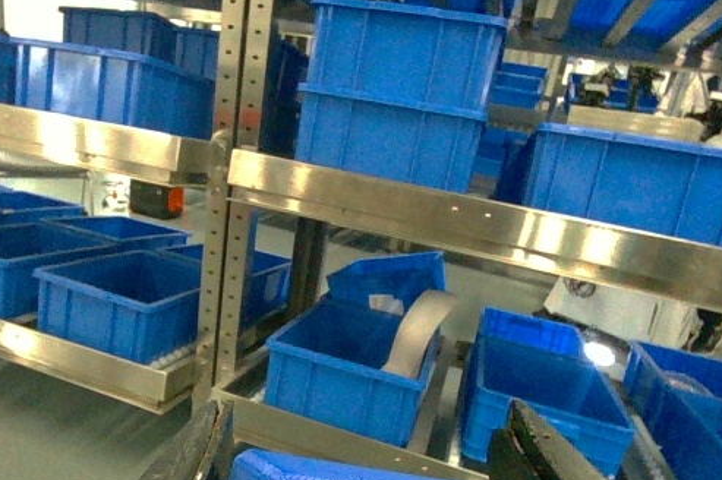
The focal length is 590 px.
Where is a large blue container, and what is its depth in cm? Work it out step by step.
Position in the image: (645, 183)
Edge pixels: (625, 226), (643, 136)
Apparent span = √((643 − 625)² + (226 − 136)²) = 92 px
True span ≈ 15.8 cm
Distance = focal length × true span / apparent span = 590 × 15.8 / 92 = 101.3 cm
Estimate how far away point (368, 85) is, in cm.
113.9
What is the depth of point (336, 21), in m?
1.130
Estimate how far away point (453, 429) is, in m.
1.474
